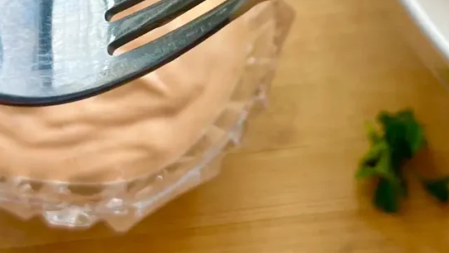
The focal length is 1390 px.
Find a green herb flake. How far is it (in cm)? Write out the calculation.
Position in the image: (390, 156)
Edge pixels: (380, 208), (400, 110)
Apparent size = √((400 - 380)² + (208 - 110)²) = 100 px
True size ≈ 2.5 cm
Distance = focal length × true size / apparent size = 1390 × 2.5 / 100 = 34.8 cm
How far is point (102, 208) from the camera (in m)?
0.343
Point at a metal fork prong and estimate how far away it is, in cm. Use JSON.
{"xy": [186, 35], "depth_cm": 28.6}
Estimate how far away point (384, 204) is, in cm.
34.7
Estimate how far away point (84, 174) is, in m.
0.347
